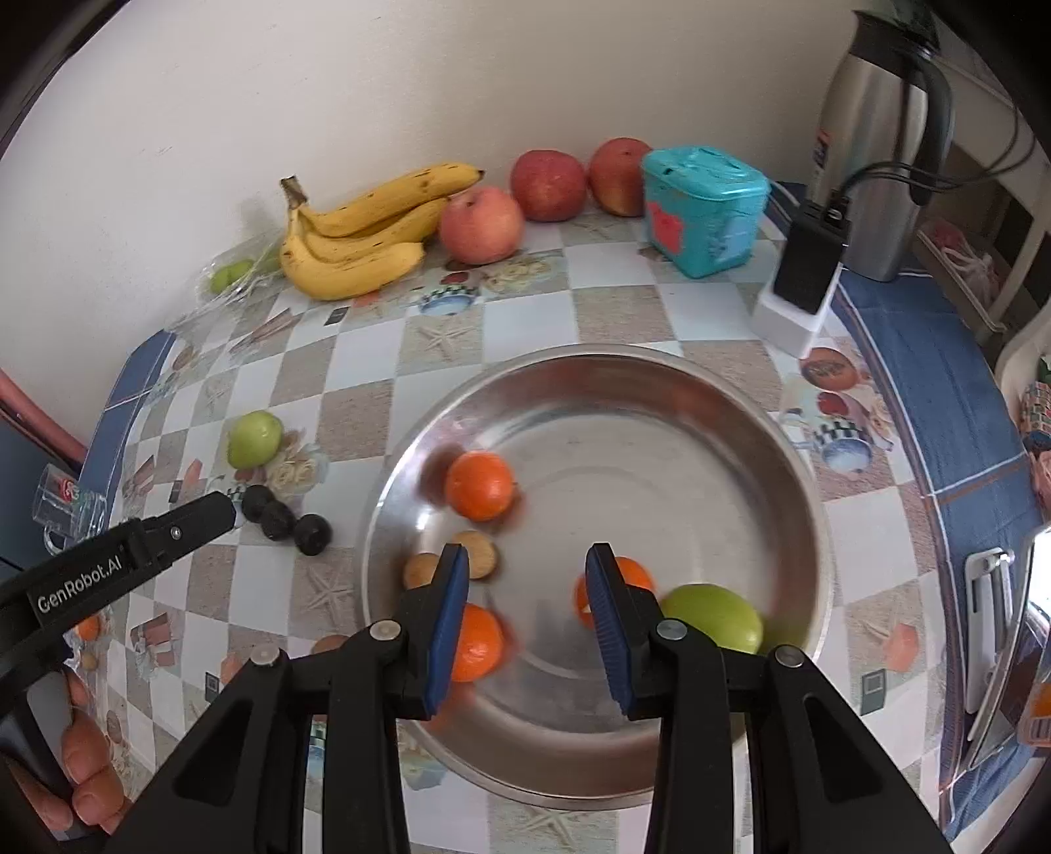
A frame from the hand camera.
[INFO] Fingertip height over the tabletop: 0.080 meters
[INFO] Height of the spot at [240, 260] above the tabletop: 0.038 meters
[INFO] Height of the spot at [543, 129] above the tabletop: 0.067 meters
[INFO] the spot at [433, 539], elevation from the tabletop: 0.000 meters
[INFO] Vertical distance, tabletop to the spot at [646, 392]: 0.017 meters
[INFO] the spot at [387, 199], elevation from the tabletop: 0.059 meters
